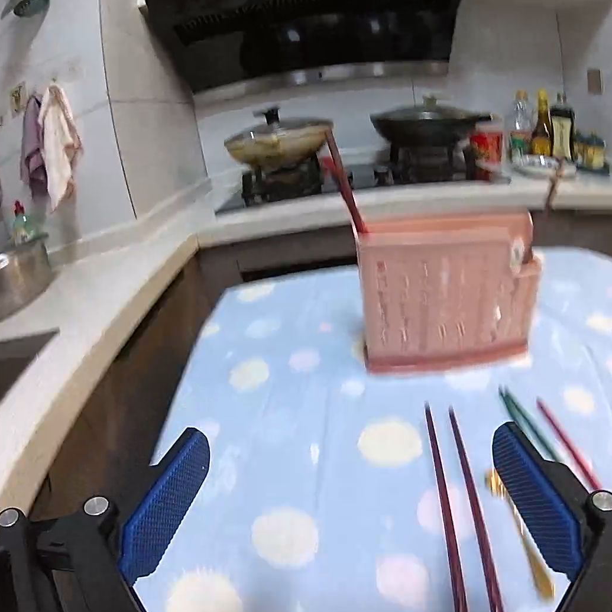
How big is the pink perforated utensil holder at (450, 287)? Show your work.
True size ≈ 15.4 cm
Edges: (445, 216), (455, 366)
Size in pixels = √((455 − 445)² + (366 − 216)²) = 150 px
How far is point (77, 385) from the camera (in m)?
0.336
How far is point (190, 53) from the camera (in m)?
0.839
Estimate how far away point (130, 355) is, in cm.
47.6
